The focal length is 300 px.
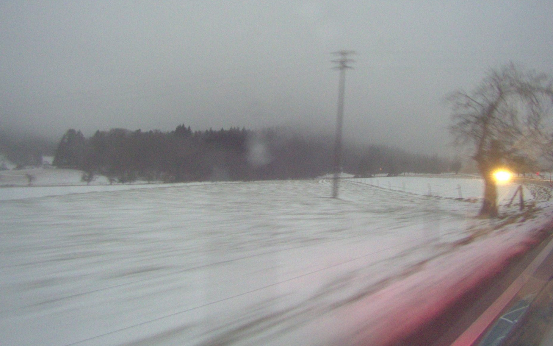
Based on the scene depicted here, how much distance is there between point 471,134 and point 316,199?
36.5ft

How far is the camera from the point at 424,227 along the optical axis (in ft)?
31.4

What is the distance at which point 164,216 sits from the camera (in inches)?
555

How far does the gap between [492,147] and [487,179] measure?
1.58 meters

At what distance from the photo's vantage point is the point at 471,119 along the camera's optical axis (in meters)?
17.9

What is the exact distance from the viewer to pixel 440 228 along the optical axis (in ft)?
31.7

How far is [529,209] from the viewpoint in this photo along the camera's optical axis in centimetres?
1542

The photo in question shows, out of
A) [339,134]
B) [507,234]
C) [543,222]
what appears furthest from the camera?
[339,134]

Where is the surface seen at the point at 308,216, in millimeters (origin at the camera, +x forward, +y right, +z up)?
(13328, 1413, -1889)

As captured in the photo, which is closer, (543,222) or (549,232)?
(549,232)

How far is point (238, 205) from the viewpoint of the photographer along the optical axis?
62.7 feet

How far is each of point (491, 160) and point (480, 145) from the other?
1.16 m

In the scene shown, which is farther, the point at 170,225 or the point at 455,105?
the point at 455,105

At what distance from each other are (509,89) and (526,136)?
113 inches

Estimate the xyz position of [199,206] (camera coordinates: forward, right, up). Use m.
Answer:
(18.55, -4.88, -2.04)

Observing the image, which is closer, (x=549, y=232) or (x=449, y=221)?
(x=549, y=232)

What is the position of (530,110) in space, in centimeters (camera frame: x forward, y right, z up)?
(1315, 1120, 263)

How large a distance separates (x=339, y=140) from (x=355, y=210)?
37.0 feet

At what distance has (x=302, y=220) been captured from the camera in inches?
459

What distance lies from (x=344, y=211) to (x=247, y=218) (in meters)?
5.04

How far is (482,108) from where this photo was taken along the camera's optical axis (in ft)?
58.4

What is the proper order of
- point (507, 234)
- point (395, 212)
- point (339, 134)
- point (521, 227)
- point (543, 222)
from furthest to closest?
point (339, 134) → point (395, 212) → point (543, 222) → point (521, 227) → point (507, 234)

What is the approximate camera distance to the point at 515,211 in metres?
15.7
